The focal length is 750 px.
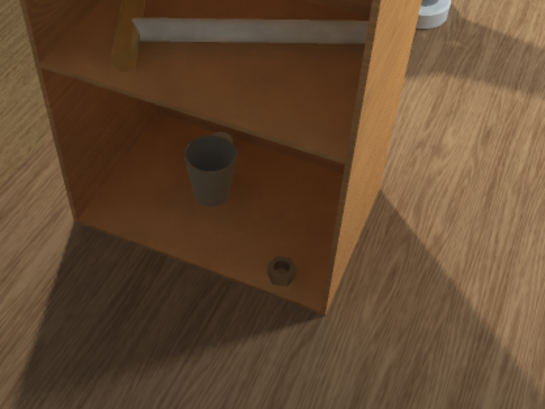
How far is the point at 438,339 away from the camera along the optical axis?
35.42 inches

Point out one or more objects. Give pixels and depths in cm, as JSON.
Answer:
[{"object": "nut", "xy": [281, 264], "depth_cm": 94.1}, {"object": "hammer", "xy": [220, 30], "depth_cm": 79.7}, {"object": "cup", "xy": [211, 160], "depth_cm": 101.0}]

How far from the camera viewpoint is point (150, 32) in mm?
794

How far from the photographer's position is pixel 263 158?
3.508ft

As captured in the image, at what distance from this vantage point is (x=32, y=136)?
7.584ft

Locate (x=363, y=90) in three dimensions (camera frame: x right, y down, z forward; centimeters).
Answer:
(7.8, -9.7, 64.0)

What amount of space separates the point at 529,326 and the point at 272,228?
1.107 feet

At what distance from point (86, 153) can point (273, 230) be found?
10.25 inches

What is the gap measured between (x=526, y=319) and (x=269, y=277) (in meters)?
0.314

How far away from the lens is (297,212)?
100.8cm

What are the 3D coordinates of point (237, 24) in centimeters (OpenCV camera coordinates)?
(-3.8, -19.3, 79.8)

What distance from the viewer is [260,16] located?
85.0 cm

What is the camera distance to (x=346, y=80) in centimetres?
78.3

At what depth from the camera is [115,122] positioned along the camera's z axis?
994 mm
